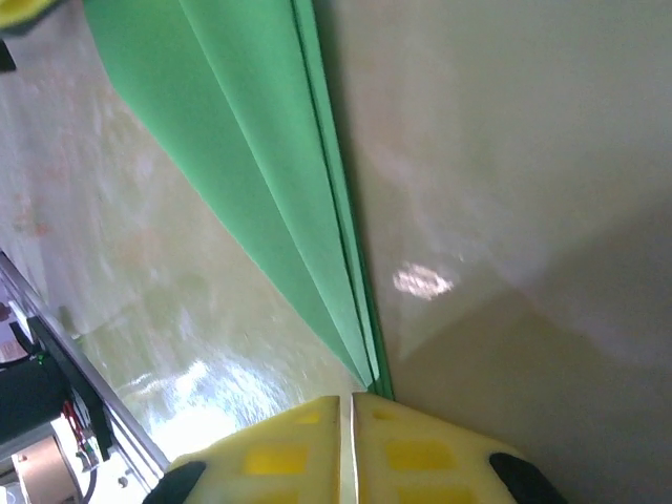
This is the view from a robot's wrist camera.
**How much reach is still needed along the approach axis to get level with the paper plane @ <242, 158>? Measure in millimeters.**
Around 29 mm.

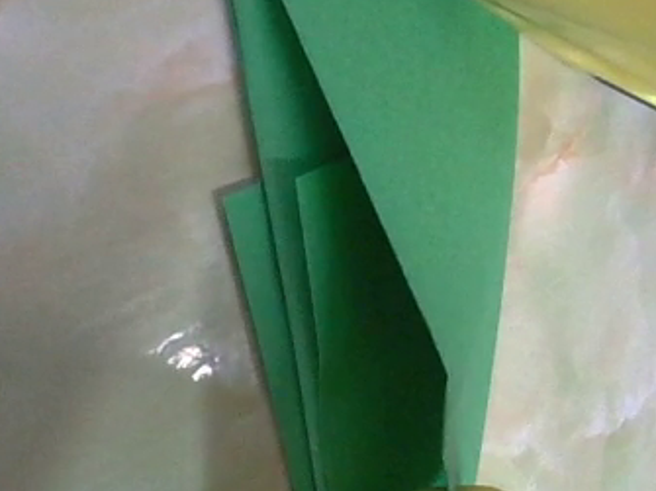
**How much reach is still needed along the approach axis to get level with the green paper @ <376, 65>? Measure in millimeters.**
Around 9 mm.

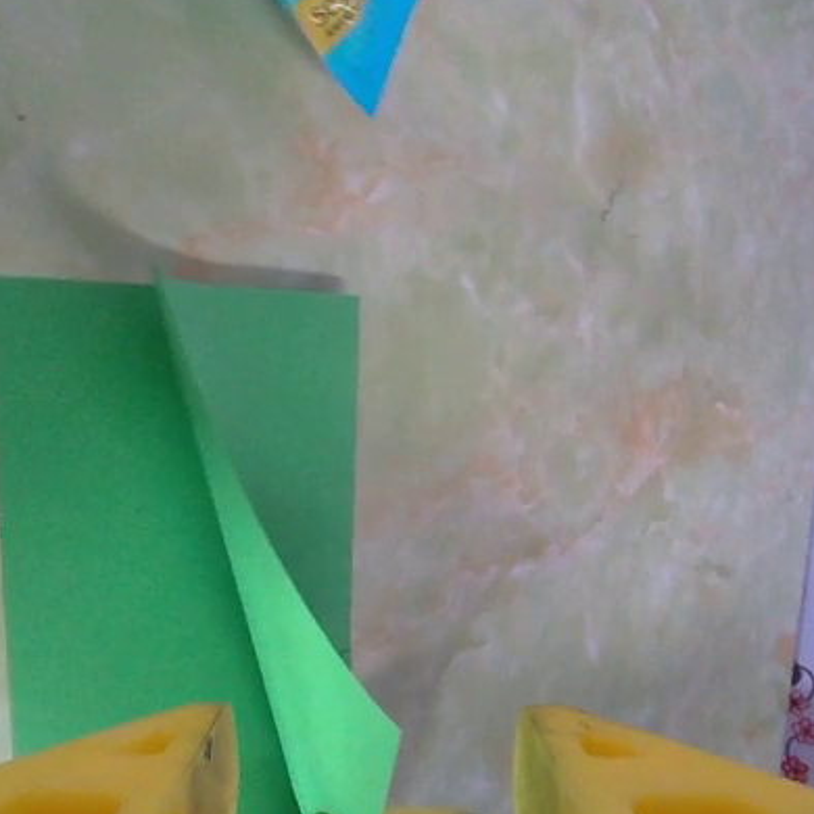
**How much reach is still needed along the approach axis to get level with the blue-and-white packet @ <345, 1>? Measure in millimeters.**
Around 153 mm.

